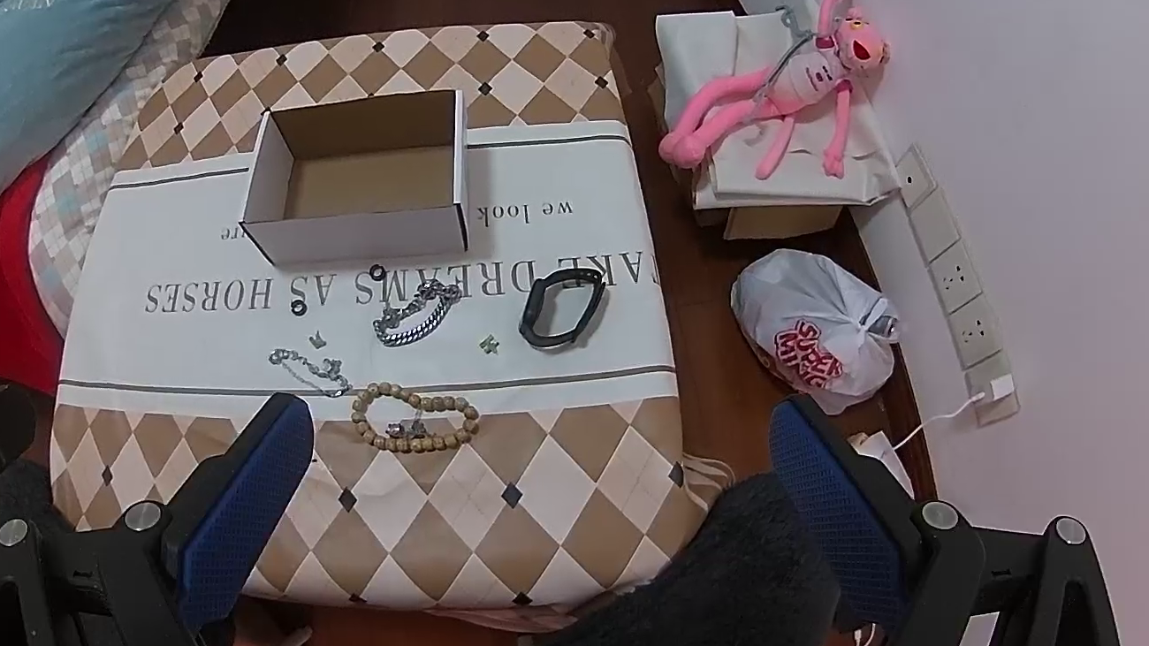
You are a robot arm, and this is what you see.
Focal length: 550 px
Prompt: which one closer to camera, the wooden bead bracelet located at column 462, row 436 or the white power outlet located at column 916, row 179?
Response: the wooden bead bracelet

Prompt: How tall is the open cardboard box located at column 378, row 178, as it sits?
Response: approx. 69 millimeters

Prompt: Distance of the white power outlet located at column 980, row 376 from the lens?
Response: approx. 582 millimeters

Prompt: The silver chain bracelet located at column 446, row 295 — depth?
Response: approx. 426 millimeters

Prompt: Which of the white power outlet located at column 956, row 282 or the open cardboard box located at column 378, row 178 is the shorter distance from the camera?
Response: the open cardboard box

